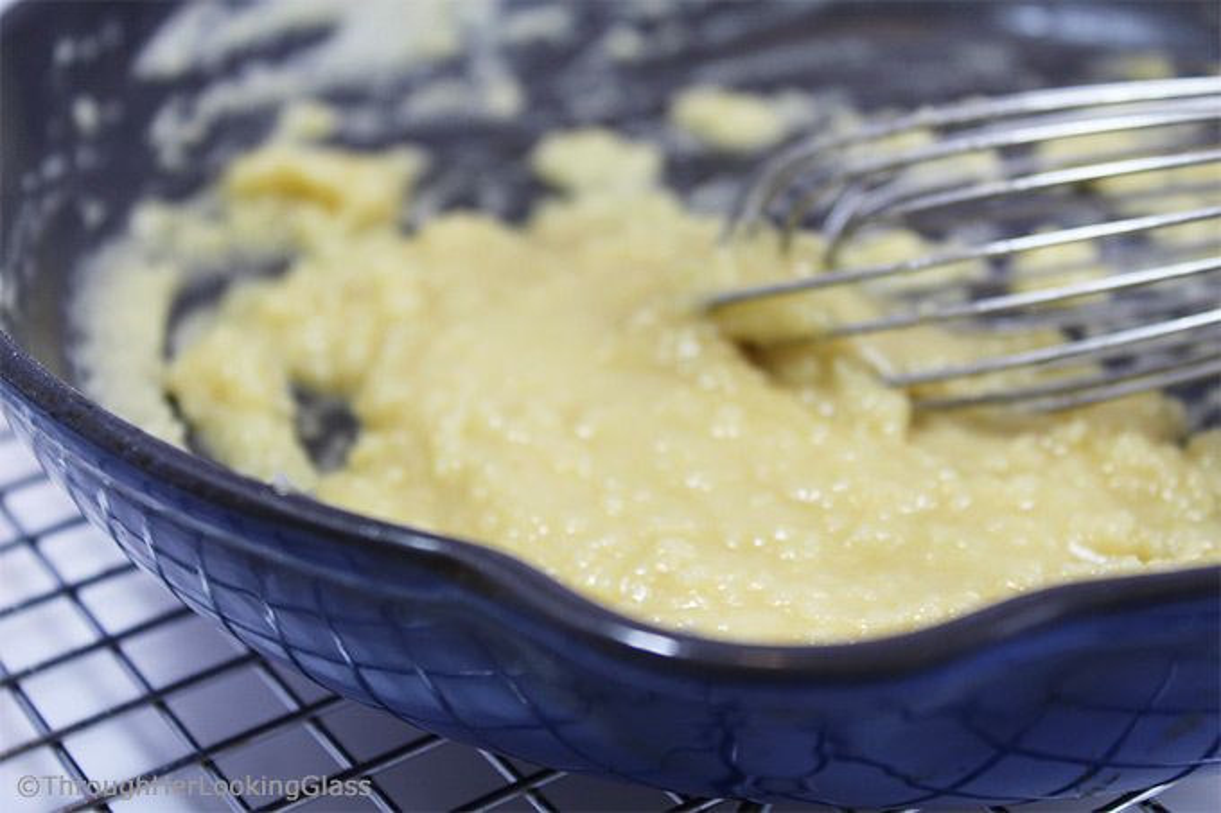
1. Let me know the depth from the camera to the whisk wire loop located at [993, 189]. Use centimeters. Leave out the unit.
36.4
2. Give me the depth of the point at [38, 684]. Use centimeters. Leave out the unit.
35.2
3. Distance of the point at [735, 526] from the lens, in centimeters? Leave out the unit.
35.4
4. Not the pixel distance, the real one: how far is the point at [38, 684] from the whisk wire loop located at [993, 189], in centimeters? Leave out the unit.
17.3
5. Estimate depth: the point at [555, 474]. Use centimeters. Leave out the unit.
36.8
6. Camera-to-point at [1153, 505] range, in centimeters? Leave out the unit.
36.7
